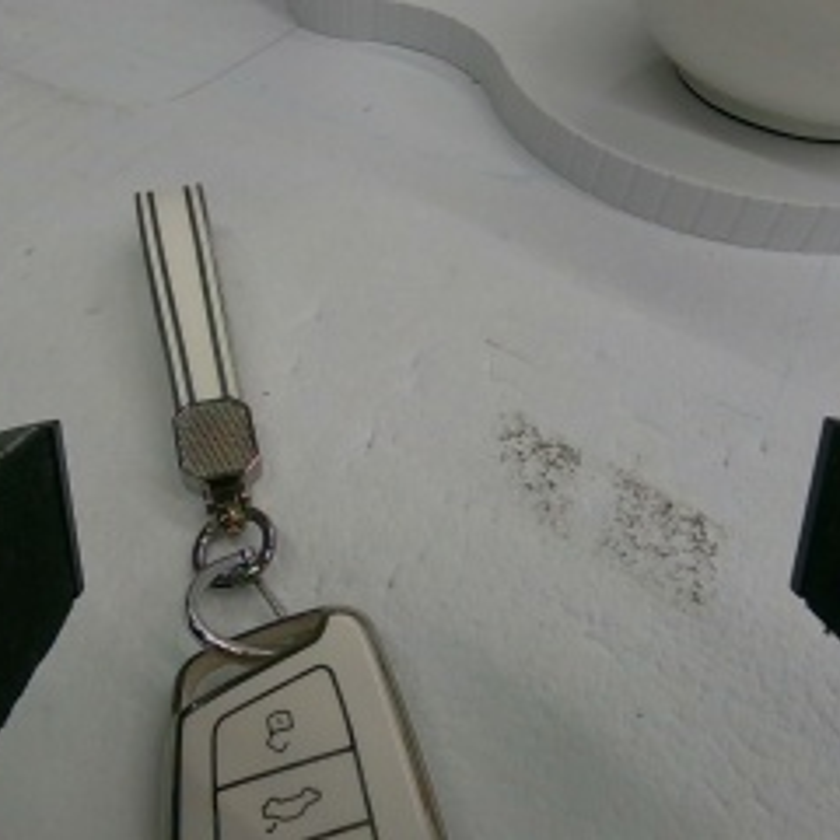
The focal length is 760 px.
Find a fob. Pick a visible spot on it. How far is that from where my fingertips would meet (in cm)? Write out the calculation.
Where the fingertips would meet: at (412, 463), depth ≈ 11.2 cm
Fob: at (299, 768), depth ≈ 10.8 cm
Forward = object depth - fingertip depth = 10.8 - 11.2 = -0.4 cm
Right of the fingertips ≈ -1.6 cm
Down from the fingertips ≈ 4.3 cm
Straight-line distance = √(forward² + right² + down²) = √((-0.4)² + (-1.6)² + 4.3²) = 4.6 cm
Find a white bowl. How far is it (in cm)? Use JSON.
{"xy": [824, 68], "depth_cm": 19.0}
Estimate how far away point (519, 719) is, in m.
0.128
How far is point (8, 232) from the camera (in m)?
0.209
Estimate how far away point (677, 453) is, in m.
0.164
